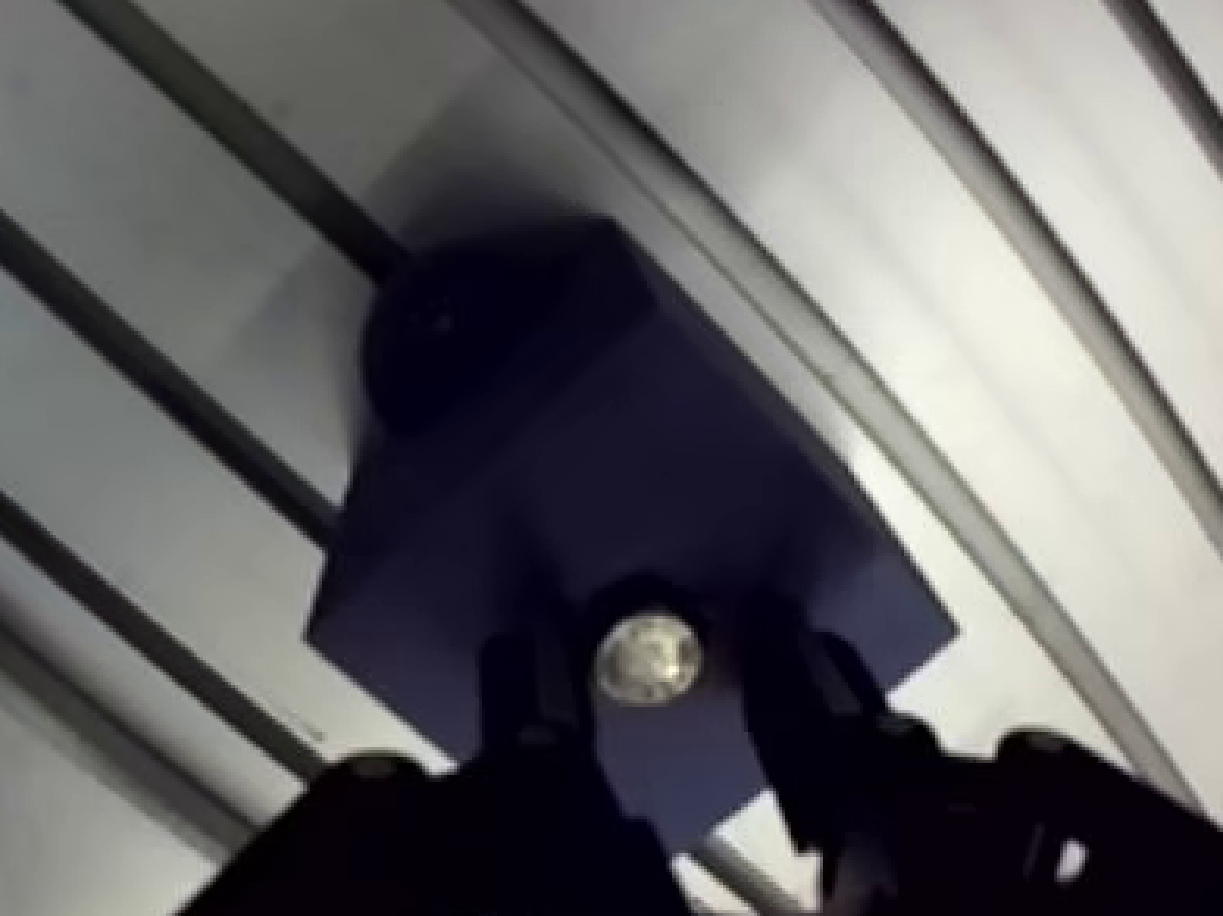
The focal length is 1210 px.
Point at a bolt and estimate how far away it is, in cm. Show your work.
Location: (645, 651)
Edges: (595, 656), (705, 656)
Span in the image = 705 - 595 = 110 px
Actual span ≈ 1.7 cm
Distance from the camera = focal length * actual span / span in the image = 1210 * 1.7 / 110 = 18.7 cm
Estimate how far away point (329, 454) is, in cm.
24.6
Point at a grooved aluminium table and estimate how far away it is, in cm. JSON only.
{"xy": [1071, 339], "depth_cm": 22.9}
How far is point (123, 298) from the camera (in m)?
0.233
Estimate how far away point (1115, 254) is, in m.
0.221
